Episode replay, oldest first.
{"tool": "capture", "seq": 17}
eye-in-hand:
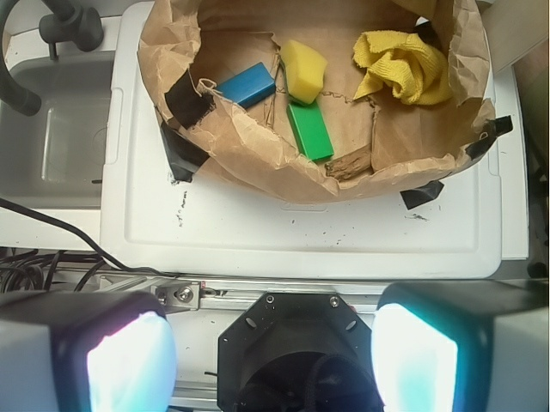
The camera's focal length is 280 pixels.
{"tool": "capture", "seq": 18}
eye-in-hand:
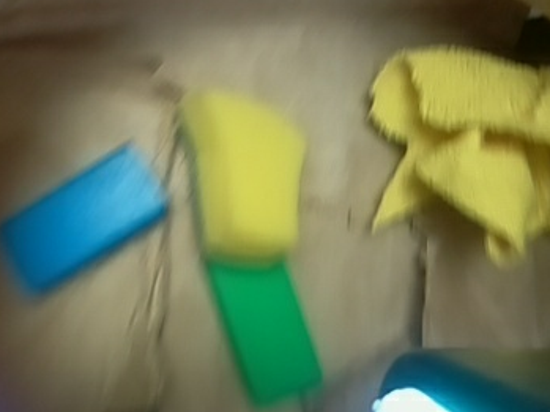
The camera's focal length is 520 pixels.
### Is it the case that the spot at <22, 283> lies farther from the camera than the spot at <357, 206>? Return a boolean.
false

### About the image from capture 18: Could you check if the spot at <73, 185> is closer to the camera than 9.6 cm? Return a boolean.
false

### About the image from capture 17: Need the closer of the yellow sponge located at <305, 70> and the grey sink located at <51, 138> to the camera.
the yellow sponge

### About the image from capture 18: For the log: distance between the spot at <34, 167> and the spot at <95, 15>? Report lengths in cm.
6.4 cm

